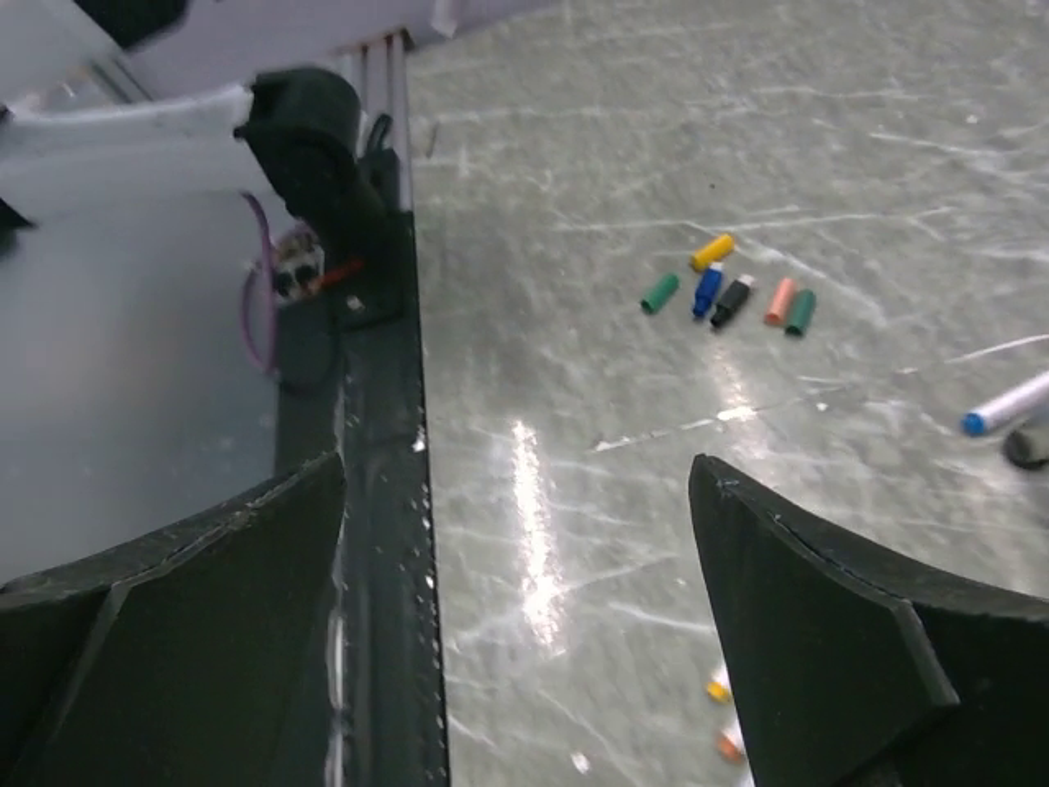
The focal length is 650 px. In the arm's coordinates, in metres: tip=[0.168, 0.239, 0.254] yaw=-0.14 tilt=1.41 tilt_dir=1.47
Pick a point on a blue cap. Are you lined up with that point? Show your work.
Blue cap: pixel (974, 427)
Where the gripper would land if it went straight down: (652, 641)
Gap right in the image ≈ 0.188 m
Gap up in the image ≈ 0.102 m
Image right, in the arm's axes = (cos(yaw), sin(yaw)) = (cos(-0.14), sin(-0.14)) = (0.990, -0.140)
Image up, in the arm's axes = (-sin(yaw), cos(yaw)) = (0.140, 0.990)
Move = gap right × image right + gap up × image up = 0.188 × (0.990, -0.140) + 0.102 × (0.140, 0.990) = (0.200, 0.075) m
New position = tip + move = (0.168, 0.239) + (0.200, 0.075) = (0.368, 0.314) m
Distance to move = √(0.200² + 0.075²) = 0.214 m
Lined up (within 0.02 m)? 0.214 ≥ 0.02, so no
